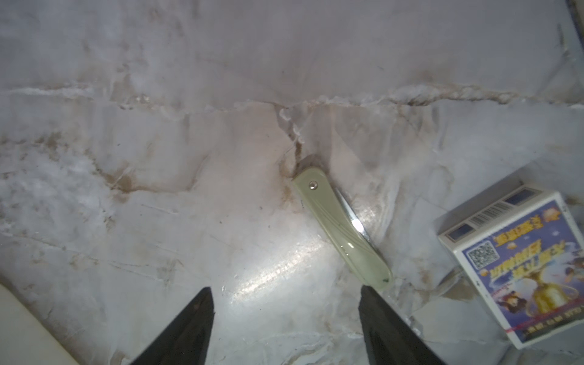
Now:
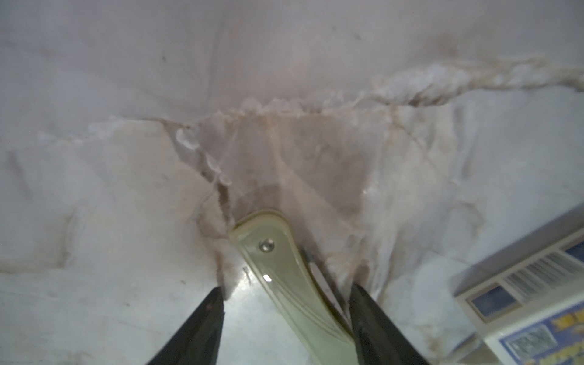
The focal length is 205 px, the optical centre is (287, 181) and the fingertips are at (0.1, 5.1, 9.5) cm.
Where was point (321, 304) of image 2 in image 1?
[351, 225]
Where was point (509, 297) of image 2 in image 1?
[470, 228]
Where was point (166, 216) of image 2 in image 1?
[261, 160]
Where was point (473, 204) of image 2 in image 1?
[447, 167]
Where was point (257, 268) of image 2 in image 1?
[308, 199]
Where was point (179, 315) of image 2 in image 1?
[251, 234]
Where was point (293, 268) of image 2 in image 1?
[330, 201]
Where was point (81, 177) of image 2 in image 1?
[220, 132]
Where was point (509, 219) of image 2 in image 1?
[469, 179]
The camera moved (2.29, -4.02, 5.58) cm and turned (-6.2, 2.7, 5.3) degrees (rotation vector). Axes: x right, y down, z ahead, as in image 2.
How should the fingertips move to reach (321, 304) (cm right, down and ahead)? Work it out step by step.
In image 1: (351, 225)
Lens distortion: small
Corrected for the turn = (351, 225) rotated by (6.2, -2.7, -5.3) degrees = (342, 196)
Parallax in y = 196 - 304 = -108 px
Pixels from centre = 196 - 181 = 15 px
Depth = (focal length · move down - pixels from centre · move ahead) / parallax = (205 · (-4.02) - 15 · 5.58) / (-108) = (-824.1 - 83.7) / (-108) = -907.8 / (-108) = 8.4 cm
Right of the camera ≈ 1.4 cm
Down from the camera ≈ 4.7 cm
Offset = (right, down, depth) - fingertips = (1.4, 4.7, 8.4) - (0.1, 5.1, 9.5) = (1.3, -0.4, -1.1) cm
Between the fingers? yes
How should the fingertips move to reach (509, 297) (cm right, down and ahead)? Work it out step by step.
In image 1: (470, 228)
Lens distortion: small
Corrected for the turn = (470, 228) rotated by (6.2, -2.7, -5.3) degrees = (453, 188)
Parallax in y = 188 - 297 = -109 px
Pixels from centre = 188 - 181 = 7 px
Depth = (focal length · move down - pixels from centre · move ahead) / parallax = (205 · (-4.02) - 7 · 5.58) / (-109) = (-824.1 - 39.06) / (-109) = -863.16 / (-109) = 7.9 cm
Right of the camera ≈ 8.6 cm
Down from the camera ≈ 4.2 cm
Offset = (right, down, depth) - fingertips = (8.6, 4.2, 7.9) - (0.1, 5.1, 9.5) = (8.5, -0.9, -1.6) cm
Between the fingers? no
